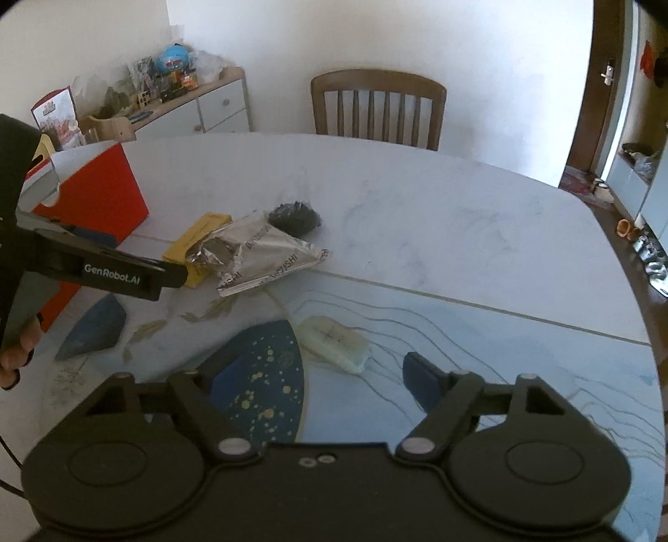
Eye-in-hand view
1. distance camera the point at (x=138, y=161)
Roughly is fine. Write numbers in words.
Forty-nine centimetres
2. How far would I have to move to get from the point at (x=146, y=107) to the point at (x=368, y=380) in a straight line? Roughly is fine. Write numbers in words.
One hundred eight centimetres
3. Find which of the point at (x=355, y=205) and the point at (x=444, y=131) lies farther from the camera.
The point at (x=444, y=131)
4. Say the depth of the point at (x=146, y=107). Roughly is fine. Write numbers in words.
Seventy-eight centimetres
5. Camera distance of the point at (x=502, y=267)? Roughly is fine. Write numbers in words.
Twenty-five centimetres
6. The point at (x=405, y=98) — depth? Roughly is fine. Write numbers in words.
Eighty-seven centimetres
